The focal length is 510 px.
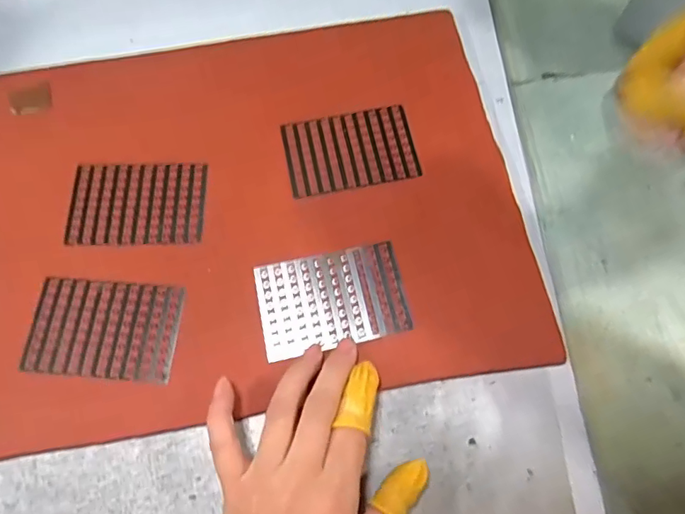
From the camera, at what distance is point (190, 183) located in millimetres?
329

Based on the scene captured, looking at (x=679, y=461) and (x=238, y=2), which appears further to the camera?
(x=238, y=2)

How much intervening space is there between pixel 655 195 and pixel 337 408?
0.253 metres

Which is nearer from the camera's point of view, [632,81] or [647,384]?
[632,81]

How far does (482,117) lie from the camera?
1.153 ft

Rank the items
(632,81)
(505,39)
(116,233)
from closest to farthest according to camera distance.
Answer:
1. (632,81)
2. (116,233)
3. (505,39)

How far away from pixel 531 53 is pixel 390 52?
0.365 feet

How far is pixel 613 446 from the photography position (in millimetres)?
290

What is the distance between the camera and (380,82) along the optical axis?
35.8 cm

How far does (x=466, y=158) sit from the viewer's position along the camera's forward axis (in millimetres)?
334

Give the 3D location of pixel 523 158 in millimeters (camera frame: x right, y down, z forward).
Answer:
(122, -67, 345)

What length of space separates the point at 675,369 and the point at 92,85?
0.419 meters

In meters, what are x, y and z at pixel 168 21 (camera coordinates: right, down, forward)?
(-0.134, -0.180, 0.392)

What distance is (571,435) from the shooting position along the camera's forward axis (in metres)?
0.283

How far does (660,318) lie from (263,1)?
359 millimetres

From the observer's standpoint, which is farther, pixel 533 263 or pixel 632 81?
pixel 533 263

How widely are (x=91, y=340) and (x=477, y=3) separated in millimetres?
359

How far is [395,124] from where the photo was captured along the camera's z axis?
0.345 meters

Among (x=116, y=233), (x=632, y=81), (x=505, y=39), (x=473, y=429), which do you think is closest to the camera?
(x=632, y=81)

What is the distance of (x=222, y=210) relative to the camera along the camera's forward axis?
0.320m

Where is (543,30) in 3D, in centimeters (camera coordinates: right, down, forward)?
(15.8, -17.7, 40.0)

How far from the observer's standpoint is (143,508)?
271mm
